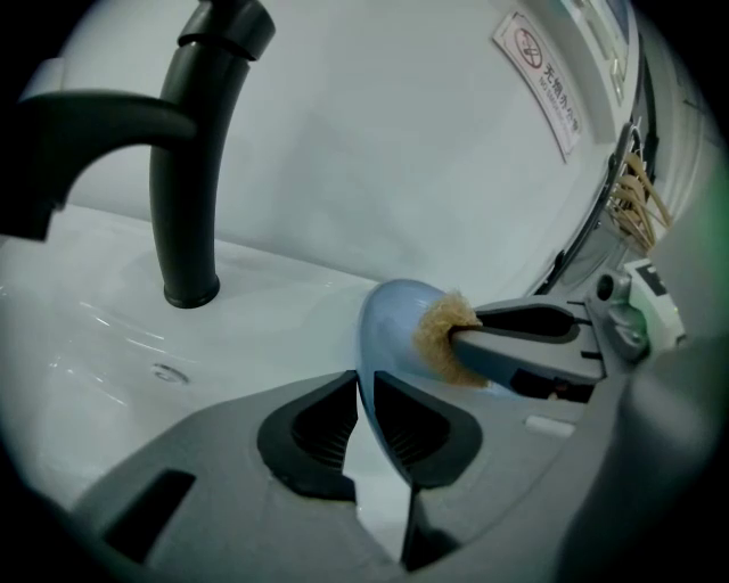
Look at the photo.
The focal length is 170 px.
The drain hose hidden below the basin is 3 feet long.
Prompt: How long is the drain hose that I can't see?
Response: 3 feet

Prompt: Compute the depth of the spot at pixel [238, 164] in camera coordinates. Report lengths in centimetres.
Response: 12.2

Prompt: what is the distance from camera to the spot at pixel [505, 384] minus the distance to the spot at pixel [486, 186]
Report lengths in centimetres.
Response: -10.6

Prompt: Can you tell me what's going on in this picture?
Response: Robot grippers are holding a light blue dish and a tan sponge over a white sink with a black faucet.

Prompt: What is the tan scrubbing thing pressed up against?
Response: The light blue dish

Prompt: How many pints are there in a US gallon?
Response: There are 8 pints in a US gallon.

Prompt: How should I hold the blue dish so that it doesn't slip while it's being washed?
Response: Grip it firmly by the rim

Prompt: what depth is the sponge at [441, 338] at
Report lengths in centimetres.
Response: 13.1

